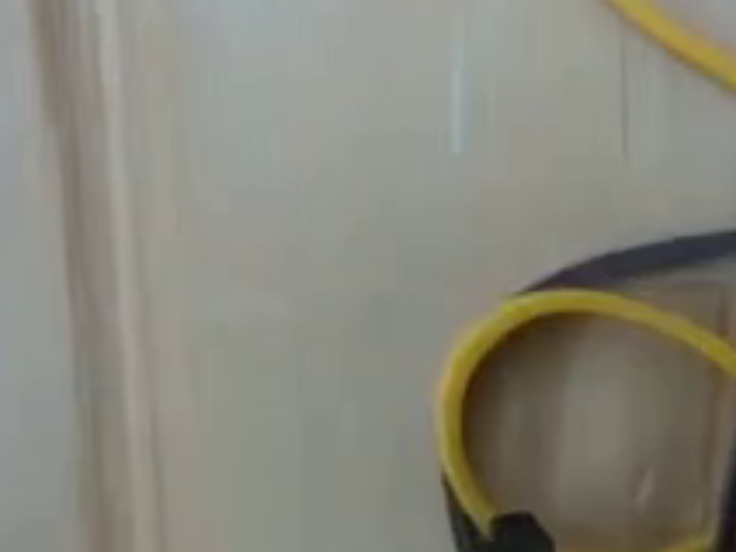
[INFO] the surface at (682, 432)–the surface at (453, 314) distance: 25 millimeters
[INFO] the surface at (536, 161) observed depth: 108 millimeters
[INFO] estimated 3D distance, the surface at (609, 157) to the surface at (130, 185): 48 millimeters
[INFO] the surface at (32, 19) observed depth: 124 millimeters
[INFO] viewer distance to the surface at (453, 314): 110 millimeters
